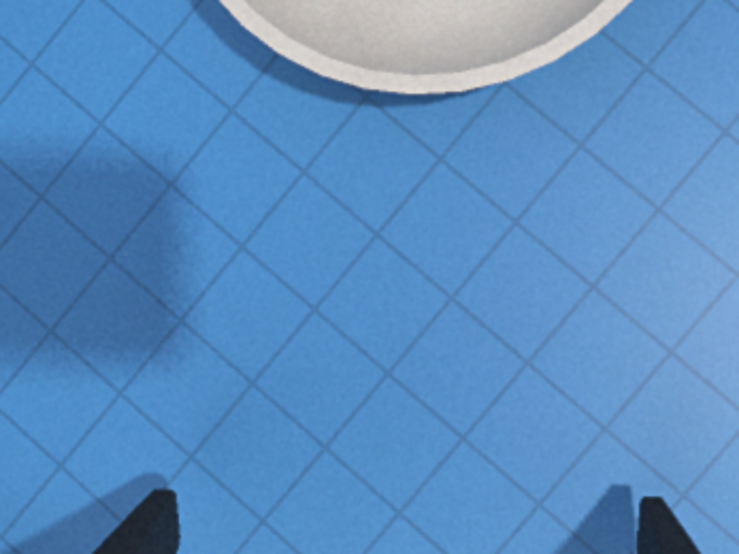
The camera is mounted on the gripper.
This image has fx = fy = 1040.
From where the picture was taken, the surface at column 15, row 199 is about 20.0 cm away.
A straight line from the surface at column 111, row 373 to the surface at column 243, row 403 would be 2.6 cm long.
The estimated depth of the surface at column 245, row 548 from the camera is 19.2 cm.
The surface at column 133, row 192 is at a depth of 19.7 cm.
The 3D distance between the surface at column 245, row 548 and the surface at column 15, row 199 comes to 7.8 cm.
